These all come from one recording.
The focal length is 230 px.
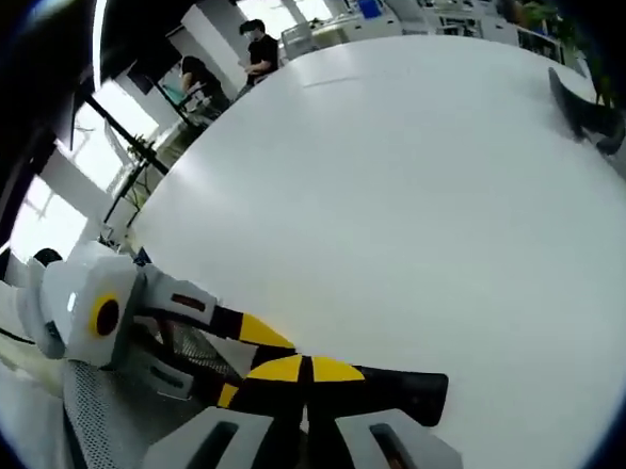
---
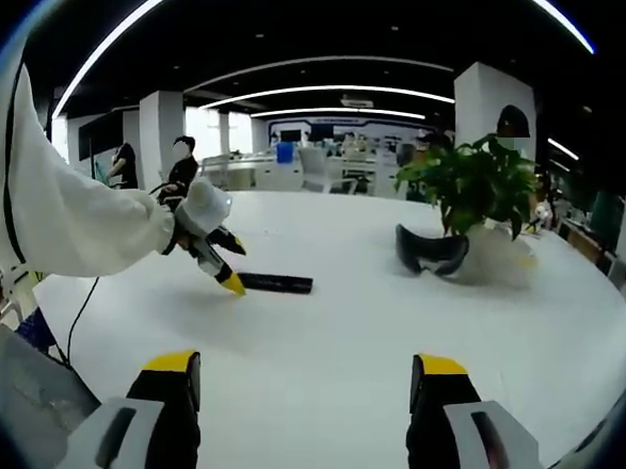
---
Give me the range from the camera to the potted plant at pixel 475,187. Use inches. Approximately 14.2 inches
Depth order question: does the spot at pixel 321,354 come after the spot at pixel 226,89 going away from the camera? No
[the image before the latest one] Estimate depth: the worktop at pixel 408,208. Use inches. Approximately 7.7 inches
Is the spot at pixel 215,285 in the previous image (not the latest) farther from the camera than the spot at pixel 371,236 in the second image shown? No
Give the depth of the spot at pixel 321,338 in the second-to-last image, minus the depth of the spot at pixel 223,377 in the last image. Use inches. -2.1 inches
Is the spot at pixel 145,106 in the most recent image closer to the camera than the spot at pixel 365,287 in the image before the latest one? No
